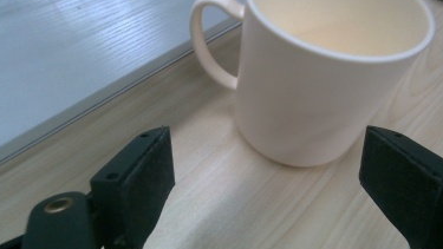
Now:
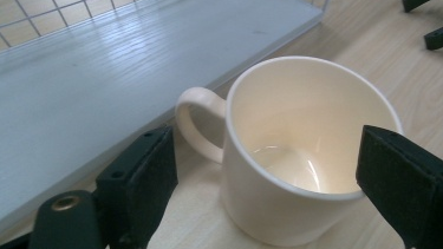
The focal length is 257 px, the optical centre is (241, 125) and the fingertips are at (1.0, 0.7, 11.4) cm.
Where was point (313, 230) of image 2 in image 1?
[335, 144]
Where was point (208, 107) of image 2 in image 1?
[224, 7]
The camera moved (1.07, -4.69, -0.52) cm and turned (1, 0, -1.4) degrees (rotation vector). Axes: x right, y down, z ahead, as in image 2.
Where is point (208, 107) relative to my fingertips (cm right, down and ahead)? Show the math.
Same point in image 1: (224, 7)
Lens distortion: small
Without the rotation = (224, 7) rotated by (-1, 0, 1.4) degrees = (227, 12)
Shift in y = 12 − 107 = -95 px
Pixels from centre = 12 − 125 = -113 px
Depth = (focal length × move down − pixels from centre × move ahead) / shift = (257 × (-4.69) − (-113) × (-0.52)) / (-95) = (-1205.33 − 58.76) / (-95) = -1264.09 / (-95) = 13.3 cm
Right of the camera = (x − centre x) × depth / focal length = (208 − 241) × 13.3 / 257 = -1.7 cm
Down from the camera = (y − centre y) × depth / focal length = (107 − 125) × 13.3 / 257 = -0.9 cm
From the fingertips = (right, down, depth) − fingertips = (-1.7, -0.9, 13.3) − (1.0, 0.7, 11.4) = (-2.7, -1.6, 1.9) cm
Between the fingers? no
